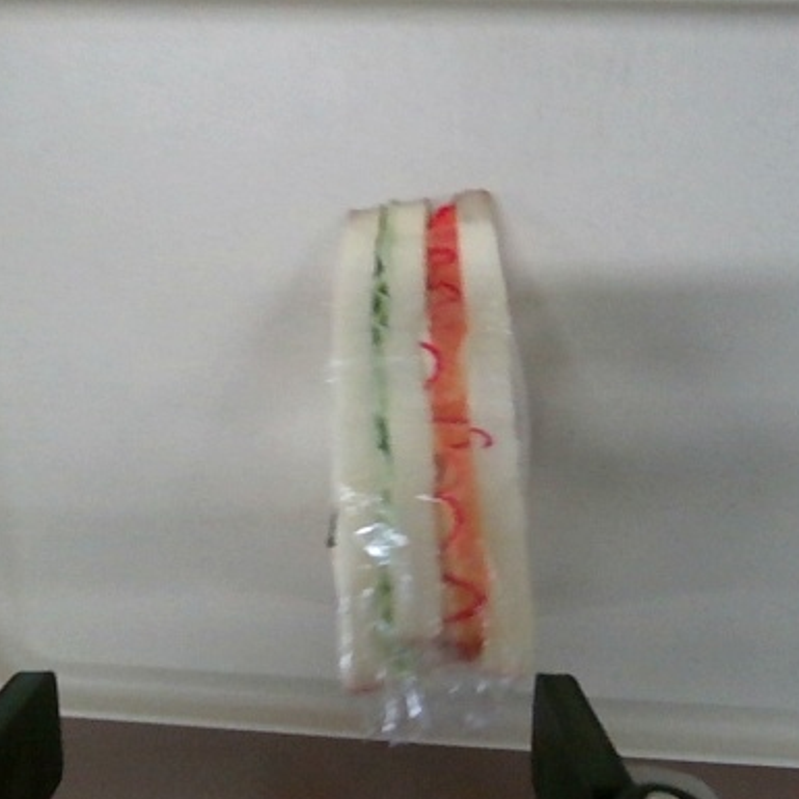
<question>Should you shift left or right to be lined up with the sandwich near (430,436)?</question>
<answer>Pretty sure it's right.</answer>
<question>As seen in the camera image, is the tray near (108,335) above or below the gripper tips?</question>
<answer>In the camera image, the tray near (108,335) is above the gripper tips.</answer>
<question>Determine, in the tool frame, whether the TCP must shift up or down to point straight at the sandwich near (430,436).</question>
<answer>The gripper should go up.</answer>
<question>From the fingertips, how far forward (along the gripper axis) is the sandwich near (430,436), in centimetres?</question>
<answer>Something like 3.9 centimetres.</answer>
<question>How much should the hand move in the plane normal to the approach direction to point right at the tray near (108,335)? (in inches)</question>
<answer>Go 3.0 inches left and 2.5 inches up.</answer>
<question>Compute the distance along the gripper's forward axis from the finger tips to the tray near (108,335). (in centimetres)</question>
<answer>13.1 centimetres along the approach axis.</answer>
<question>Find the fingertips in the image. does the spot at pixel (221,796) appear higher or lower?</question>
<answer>In the image, the spot at pixel (221,796) appears lower than the fingertips.</answer>
